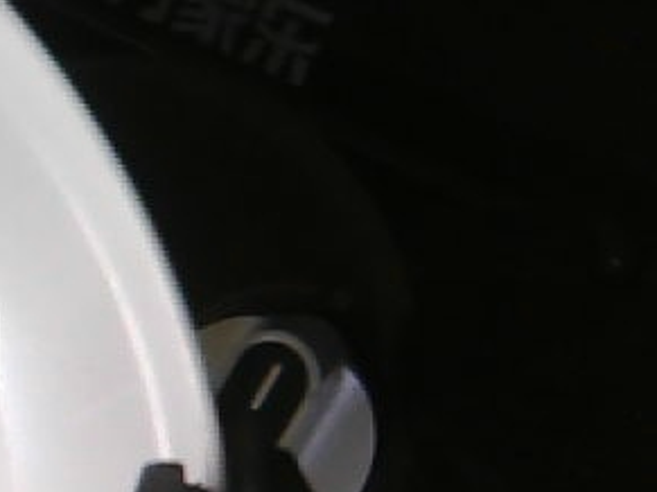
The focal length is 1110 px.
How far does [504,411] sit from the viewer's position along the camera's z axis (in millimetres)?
205

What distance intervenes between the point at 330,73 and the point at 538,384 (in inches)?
2.67

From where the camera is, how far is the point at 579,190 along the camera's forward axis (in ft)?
0.667

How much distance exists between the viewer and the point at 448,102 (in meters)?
0.206

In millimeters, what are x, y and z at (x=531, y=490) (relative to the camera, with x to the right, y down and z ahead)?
(36, 44, 205)

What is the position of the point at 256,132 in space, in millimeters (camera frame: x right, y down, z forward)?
(-13, -21, 201)

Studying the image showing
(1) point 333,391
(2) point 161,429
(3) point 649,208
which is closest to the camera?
(2) point 161,429

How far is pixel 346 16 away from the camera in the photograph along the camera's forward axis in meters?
0.208

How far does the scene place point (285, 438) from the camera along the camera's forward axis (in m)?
0.174

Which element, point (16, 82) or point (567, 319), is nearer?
point (16, 82)

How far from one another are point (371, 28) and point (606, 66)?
0.136 ft

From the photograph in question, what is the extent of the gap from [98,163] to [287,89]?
8.9 cm

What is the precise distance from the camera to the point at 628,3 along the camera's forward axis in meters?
0.201

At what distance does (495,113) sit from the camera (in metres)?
0.205

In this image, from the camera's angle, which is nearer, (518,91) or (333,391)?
(333,391)

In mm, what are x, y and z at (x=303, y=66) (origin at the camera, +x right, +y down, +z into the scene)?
(-5, -34, 209)

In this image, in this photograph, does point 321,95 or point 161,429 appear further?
point 321,95

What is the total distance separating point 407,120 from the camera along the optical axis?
20.7 cm

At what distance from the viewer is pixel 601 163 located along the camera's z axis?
0.203m

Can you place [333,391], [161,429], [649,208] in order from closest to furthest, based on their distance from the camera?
[161,429]
[333,391]
[649,208]

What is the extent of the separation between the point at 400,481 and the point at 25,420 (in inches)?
3.77

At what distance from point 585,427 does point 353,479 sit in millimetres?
43

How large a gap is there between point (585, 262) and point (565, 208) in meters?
0.010
